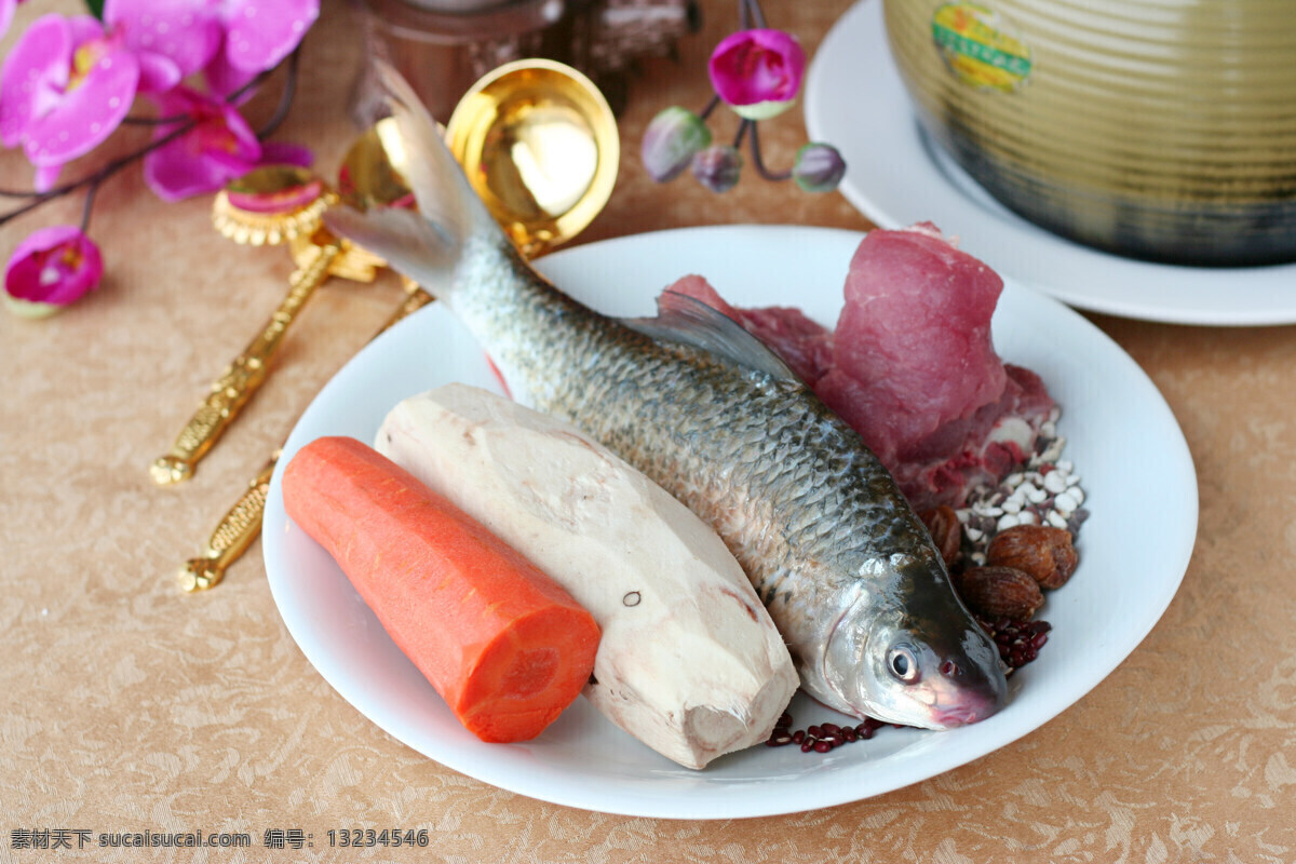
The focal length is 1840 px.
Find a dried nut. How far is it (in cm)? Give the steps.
Pixel: (1036, 553)
Endpoints: (990, 543), (1077, 563)
Apparent span = √((1077 − 990)² + (563 − 543)²) = 89 px
True span ≈ 2.9 cm
Depth = focal length × true span ÷ apparent span = 1840 × 2.9 ÷ 89 = 60.0 cm
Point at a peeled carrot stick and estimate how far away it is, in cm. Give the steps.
Pixel: (446, 589)
Endpoints: (298, 450), (565, 705)
Apparent span = √((565 − 298)² + (705 − 450)²) = 369 px
True span ≈ 11.2 cm
Depth = focal length × true span ÷ apparent span = 1840 × 11.2 ÷ 369 = 55.8 cm
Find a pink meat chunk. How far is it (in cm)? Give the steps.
Pixel: (912, 363)
Endpoints: (686, 278), (1023, 459)
Apparent span = √((1023 − 686)² + (459 − 278)²) = 383 px
True span ≈ 13.3 cm
Depth = focal length × true span ÷ apparent span = 1840 × 13.3 ÷ 383 = 63.9 cm
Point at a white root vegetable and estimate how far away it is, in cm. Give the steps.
Pixel: (611, 567)
Endpoints: (433, 393), (771, 727)
Apparent span = √((771 − 433)² + (727 − 393)²) = 475 px
True span ≈ 14.6 cm
Depth = focal length × true span ÷ apparent span = 1840 × 14.6 ÷ 475 = 56.6 cm
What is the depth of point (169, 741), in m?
0.618
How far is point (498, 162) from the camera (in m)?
0.807
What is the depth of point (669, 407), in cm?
61.7
